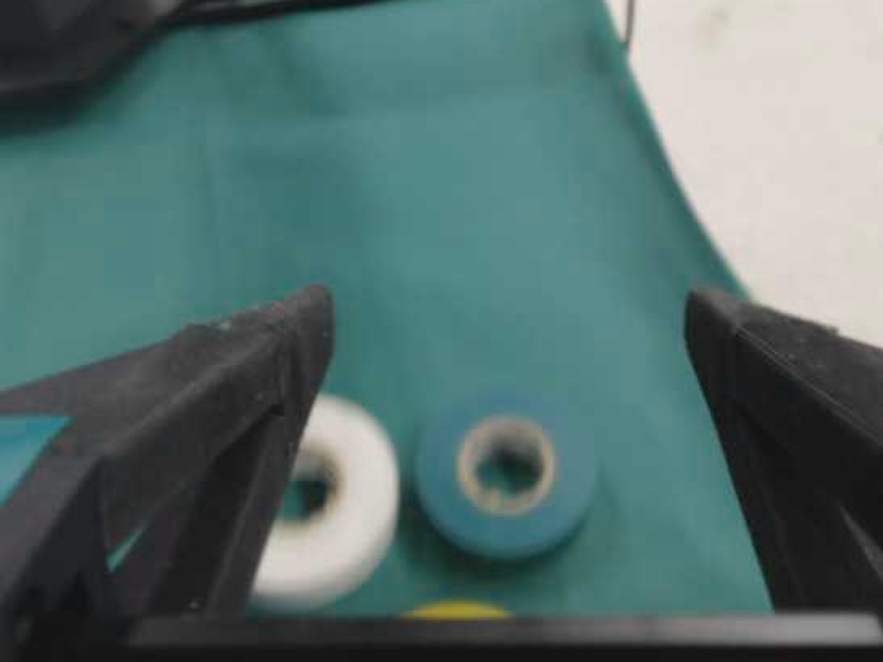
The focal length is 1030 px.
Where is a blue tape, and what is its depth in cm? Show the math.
Position in the image: (501, 536)
Edge pixels: (415, 477), (594, 477)
Span in pixels = 594 − 415 = 179 px
Real span ≈ 6.9 cm
Depth = focal length × real span / span in pixels = 1030 × 6.9 / 179 = 39.7 cm
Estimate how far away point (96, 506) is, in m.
0.09
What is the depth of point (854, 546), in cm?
12.8
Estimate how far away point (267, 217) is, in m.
0.50
